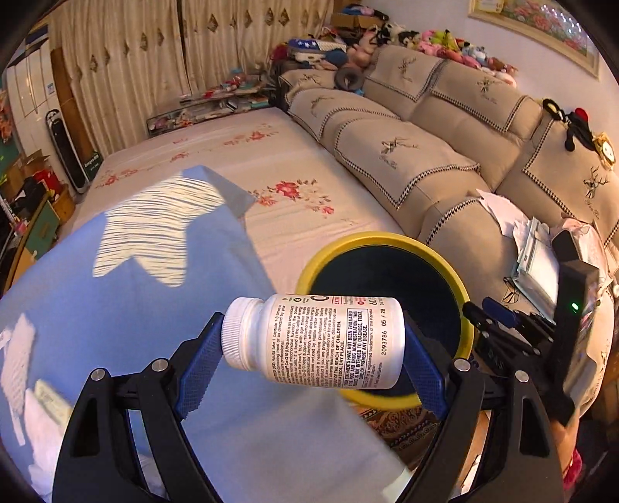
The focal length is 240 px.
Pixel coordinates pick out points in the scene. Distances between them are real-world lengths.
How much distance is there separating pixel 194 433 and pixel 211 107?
2.416 m

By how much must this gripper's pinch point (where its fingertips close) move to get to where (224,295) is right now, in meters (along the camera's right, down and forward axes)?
(-0.077, 0.003, 0.081)

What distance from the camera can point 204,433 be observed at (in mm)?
135

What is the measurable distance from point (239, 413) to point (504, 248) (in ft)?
2.741

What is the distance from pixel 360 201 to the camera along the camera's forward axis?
3.624 feet

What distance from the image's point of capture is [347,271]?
13.60 inches

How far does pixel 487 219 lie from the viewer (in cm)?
65.8

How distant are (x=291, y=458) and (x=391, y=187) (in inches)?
38.28

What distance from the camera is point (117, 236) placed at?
232 millimetres

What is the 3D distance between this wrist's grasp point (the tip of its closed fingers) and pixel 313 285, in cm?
16.0

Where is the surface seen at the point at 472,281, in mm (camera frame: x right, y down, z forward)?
(535, 86, 633)

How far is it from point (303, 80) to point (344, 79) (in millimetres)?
346

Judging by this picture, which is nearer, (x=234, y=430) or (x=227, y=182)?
(x=234, y=430)

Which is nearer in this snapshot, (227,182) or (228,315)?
(228,315)

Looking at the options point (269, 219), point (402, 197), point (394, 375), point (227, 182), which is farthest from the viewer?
point (269, 219)

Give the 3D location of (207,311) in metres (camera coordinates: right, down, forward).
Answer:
(-0.092, 0.052, 0.201)

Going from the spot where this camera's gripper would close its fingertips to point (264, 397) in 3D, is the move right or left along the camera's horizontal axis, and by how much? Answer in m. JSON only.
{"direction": "left", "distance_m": 0.033}

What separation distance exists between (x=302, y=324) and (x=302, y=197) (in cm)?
105.3

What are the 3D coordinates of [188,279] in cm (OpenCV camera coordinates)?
(-12.0, 2.5, 21.9)

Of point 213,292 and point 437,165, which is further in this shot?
point 437,165

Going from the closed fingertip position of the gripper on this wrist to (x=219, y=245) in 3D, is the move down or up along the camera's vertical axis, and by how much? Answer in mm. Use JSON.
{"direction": "up", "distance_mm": 45}

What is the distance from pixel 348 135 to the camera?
1.110 meters

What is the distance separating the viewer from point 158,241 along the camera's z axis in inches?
9.43

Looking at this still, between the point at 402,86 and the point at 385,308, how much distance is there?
5.819 feet

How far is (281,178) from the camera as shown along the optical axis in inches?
47.39

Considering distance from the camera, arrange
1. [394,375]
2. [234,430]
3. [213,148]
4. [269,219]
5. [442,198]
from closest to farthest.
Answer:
[394,375]
[234,430]
[442,198]
[269,219]
[213,148]

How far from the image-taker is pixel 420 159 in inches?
33.63
